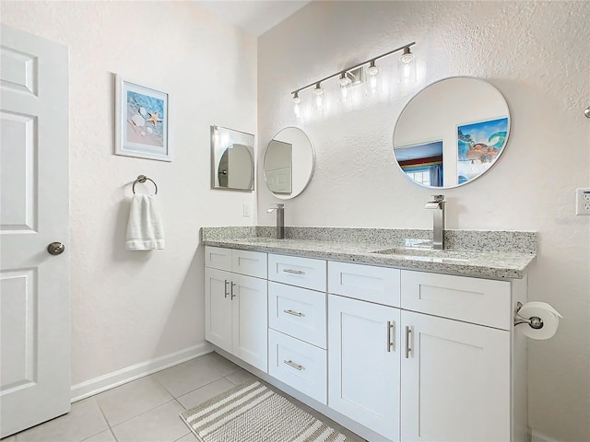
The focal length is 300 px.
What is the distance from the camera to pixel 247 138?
2.59m

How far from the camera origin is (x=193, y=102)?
7.26 feet

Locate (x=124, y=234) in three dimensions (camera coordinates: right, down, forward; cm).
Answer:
(-108, 8, 190)

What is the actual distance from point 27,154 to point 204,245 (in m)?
1.15

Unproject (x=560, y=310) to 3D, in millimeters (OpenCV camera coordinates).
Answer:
(1160, 393, 1308)

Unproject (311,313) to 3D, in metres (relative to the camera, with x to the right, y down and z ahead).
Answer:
(0.08, 0.47, 1.53)

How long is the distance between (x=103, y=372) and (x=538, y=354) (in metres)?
2.33

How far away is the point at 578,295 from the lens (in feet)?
4.16

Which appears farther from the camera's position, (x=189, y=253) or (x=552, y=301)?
(x=189, y=253)

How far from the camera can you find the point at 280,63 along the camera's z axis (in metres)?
2.46

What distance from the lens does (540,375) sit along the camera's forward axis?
4.42 ft

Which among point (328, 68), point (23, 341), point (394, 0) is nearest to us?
point (23, 341)

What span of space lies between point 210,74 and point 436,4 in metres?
1.59

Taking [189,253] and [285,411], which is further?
[189,253]

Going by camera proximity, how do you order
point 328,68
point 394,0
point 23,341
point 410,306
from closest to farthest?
point 410,306, point 23,341, point 394,0, point 328,68

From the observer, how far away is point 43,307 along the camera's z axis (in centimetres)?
151

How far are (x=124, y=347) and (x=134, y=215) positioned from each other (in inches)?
33.6

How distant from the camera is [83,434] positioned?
1428 mm

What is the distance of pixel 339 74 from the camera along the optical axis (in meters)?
2.04

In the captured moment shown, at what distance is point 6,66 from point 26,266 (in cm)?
95

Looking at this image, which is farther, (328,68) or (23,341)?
(328,68)

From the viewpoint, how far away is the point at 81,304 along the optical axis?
5.67ft

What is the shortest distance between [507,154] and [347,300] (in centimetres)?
104
